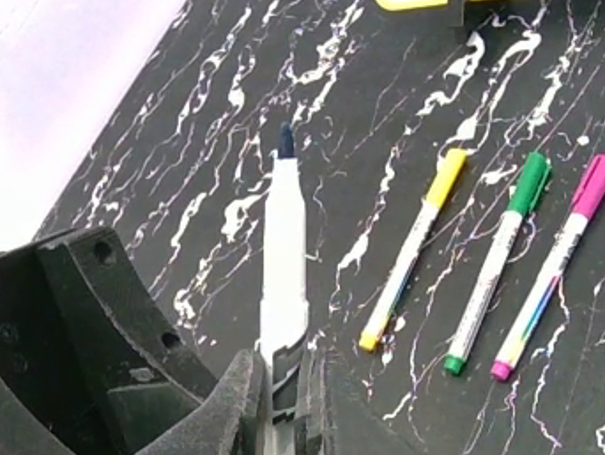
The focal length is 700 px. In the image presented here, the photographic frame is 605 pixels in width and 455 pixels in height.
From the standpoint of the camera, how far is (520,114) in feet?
1.465

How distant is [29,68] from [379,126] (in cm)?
39.1

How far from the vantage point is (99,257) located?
20.0 cm

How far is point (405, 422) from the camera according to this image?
1.213ft

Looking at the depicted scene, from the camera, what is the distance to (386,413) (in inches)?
14.93

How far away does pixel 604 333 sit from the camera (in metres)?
0.338

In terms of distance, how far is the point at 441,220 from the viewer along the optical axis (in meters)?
0.434

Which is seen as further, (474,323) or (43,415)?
(474,323)

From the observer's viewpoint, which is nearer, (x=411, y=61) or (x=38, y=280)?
(x=38, y=280)

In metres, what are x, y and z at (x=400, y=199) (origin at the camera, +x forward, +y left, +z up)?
(0.462, -0.065, 0.018)

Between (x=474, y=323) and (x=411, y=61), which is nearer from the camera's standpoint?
(x=474, y=323)

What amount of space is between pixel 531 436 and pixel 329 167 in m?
0.255

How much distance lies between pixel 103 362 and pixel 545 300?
247mm

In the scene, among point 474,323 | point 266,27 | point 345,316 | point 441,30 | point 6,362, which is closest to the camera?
point 6,362

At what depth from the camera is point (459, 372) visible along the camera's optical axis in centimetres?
36.7

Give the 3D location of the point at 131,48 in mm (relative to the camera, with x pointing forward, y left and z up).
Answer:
(781, 185, 193)

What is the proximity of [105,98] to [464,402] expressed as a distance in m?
0.549

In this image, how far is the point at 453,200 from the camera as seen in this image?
43.7cm

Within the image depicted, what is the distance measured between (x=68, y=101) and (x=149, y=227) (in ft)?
0.742

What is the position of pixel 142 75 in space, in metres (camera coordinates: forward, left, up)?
(0.760, 0.169, 0.160)

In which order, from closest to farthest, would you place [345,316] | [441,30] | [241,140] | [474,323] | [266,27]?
1. [474,323]
2. [345,316]
3. [441,30]
4. [241,140]
5. [266,27]

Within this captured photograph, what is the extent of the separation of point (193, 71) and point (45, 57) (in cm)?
15.3

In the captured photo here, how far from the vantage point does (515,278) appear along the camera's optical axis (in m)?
0.382
